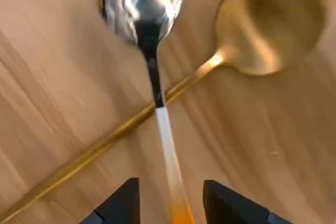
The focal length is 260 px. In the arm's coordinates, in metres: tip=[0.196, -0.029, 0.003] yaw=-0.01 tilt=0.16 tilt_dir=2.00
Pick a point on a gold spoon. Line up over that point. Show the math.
Gold spoon: at (267, 34)
Spot straight below the gripper: (178, 179)
Gap right in the image: about 0.034 m
Gap up in the image: about 0.063 m
Image right, in the arm's axes = (cos(yaw), sin(yaw)) = (cos(-0.01), sin(-0.01)) = (1.000, -0.010)
Image up, in the arm's axes = (-sin(yaw), cos(yaw)) = (0.010, 1.000)
Move = gap right * image right + gap up * image up = 0.034 * (1.000, -0.010) + 0.063 * (0.010, 1.000) = (0.035, 0.063) m
Goal = tip + move = (0.196, -0.029) + (0.035, 0.063) = (0.231, 0.034) m
Length of the move = sqrt(0.035^2 + 0.063^2) = 0.072 m
Lined up already (within 0.02 m)? 0.072 >= 0.02, so no
